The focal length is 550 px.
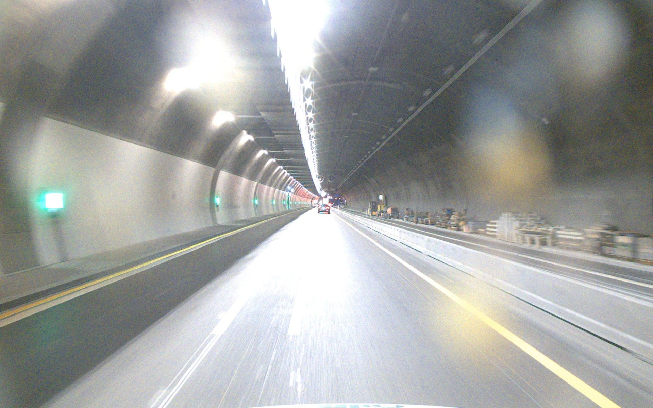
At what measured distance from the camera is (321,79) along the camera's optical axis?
28.9 metres

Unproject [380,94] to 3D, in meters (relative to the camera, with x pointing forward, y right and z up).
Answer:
(34.16, 3.01, 6.29)

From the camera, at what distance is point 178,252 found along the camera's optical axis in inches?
630

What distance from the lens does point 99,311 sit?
25.2 ft

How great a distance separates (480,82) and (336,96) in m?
11.6

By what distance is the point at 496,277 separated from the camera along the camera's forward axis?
418 inches

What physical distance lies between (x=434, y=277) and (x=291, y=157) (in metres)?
36.0

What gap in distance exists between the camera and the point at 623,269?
14.5m

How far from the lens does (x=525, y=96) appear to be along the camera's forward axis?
2281cm

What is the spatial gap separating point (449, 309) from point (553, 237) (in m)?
16.9

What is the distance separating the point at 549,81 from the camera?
2023 cm

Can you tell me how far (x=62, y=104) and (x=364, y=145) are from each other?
5129 centimetres

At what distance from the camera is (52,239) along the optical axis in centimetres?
1199

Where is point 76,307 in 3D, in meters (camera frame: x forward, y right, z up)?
(7.72, -3.59, -1.44)

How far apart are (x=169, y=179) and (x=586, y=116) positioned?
52.1 ft

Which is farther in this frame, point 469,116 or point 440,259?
point 469,116

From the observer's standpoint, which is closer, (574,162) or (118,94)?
(118,94)

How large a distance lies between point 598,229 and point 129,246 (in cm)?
1547

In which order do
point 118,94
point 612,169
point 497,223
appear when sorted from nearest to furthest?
point 118,94 → point 612,169 → point 497,223

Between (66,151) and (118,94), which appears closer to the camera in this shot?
(66,151)

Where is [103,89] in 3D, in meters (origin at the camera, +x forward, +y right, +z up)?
(13.20, -5.49, 2.55)

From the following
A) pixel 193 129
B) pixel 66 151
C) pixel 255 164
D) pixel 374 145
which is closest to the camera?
pixel 66 151

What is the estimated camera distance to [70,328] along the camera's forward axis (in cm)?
659
